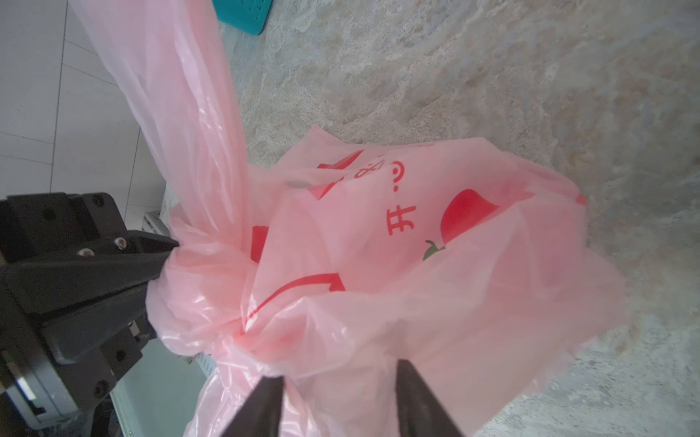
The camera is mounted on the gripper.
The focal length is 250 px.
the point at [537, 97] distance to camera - 19.3 cm
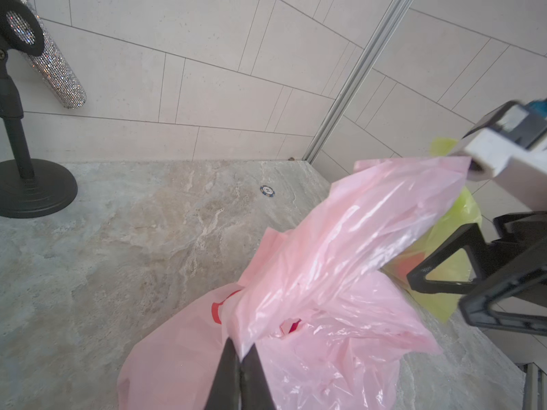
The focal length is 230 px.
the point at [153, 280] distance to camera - 28.6 cm
